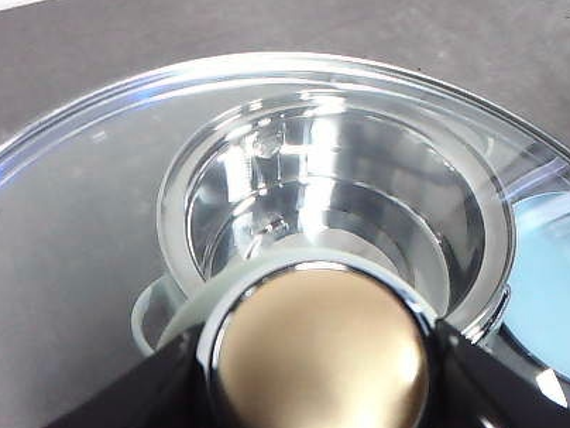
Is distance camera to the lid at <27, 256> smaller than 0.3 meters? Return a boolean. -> false
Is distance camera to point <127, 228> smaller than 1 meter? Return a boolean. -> true
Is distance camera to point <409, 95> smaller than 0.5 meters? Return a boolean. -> true
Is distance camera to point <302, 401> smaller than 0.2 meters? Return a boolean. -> true
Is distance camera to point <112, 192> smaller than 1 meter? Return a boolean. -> true
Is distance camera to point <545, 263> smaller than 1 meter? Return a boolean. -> true
